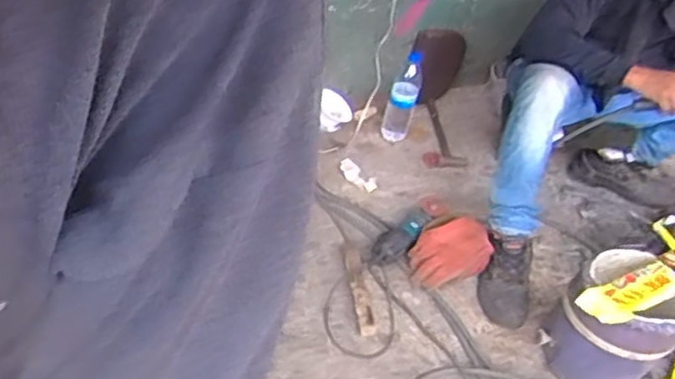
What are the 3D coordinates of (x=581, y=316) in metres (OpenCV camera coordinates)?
(0.455, 0.250, 1.410)

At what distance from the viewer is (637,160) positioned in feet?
6.169

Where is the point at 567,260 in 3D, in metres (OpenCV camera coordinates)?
(0.555, 0.184, 1.833)

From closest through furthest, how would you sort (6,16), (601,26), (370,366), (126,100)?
(6,16) → (126,100) → (370,366) → (601,26)

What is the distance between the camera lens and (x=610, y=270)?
1.500 m

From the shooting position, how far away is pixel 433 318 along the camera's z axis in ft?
5.262

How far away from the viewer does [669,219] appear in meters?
1.966

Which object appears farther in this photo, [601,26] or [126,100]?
[601,26]

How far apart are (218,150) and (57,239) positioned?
52 mm

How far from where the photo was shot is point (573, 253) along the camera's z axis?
1.848 meters

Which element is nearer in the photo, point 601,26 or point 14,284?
point 14,284

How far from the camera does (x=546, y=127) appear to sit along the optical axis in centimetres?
157.8

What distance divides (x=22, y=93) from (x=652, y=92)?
165.9 centimetres

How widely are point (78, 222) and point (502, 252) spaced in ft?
5.102

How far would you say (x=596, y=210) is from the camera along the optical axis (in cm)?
194.6

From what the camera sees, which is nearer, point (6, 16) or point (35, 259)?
point (6, 16)

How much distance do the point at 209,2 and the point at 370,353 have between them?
1391mm

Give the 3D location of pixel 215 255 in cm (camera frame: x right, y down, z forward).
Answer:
(-3.7, 2.0, 19.8)

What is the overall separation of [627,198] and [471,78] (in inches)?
20.59

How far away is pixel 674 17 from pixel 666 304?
570 millimetres

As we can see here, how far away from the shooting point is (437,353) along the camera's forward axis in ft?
5.009

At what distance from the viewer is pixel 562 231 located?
1.919 meters

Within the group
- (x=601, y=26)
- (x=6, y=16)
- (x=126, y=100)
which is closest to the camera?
(x=6, y=16)
